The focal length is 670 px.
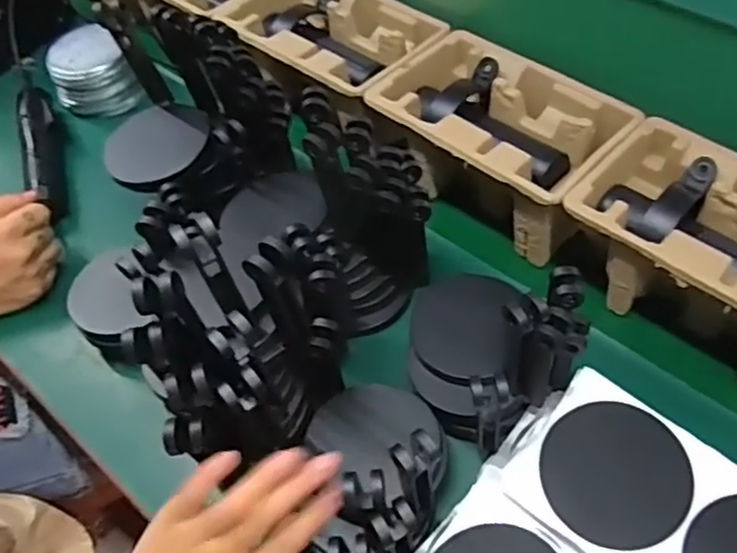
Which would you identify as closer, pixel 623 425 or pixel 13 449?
pixel 623 425

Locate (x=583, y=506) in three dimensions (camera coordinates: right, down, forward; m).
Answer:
(0.134, 0.142, 0.403)

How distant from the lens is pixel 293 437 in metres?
0.496

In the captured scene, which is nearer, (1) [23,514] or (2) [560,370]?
(2) [560,370]

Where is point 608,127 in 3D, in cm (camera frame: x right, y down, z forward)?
(22.6, -14.0, 60.4)

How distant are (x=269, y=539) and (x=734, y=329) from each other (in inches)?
15.83

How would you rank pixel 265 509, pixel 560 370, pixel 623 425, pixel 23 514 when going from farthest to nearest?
pixel 23 514
pixel 560 370
pixel 623 425
pixel 265 509

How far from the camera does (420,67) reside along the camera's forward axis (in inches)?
26.08

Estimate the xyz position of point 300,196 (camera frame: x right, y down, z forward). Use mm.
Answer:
(-60, -74, 632)

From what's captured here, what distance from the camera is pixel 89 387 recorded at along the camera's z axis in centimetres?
61.3

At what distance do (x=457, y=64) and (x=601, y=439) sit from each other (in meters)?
0.417

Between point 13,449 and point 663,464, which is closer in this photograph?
point 663,464

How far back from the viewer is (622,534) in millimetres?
389

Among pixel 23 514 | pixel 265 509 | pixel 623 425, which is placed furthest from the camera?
pixel 23 514

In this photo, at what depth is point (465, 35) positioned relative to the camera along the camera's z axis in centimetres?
67.2

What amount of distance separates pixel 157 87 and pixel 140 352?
356 millimetres

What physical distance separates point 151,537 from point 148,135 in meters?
0.377

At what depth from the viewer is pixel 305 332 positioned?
0.466 meters

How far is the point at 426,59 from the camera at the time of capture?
2.188ft

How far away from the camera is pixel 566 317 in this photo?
0.420m

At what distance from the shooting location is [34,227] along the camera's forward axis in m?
0.645

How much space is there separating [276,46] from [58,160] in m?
0.272

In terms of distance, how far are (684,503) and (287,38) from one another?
0.578m
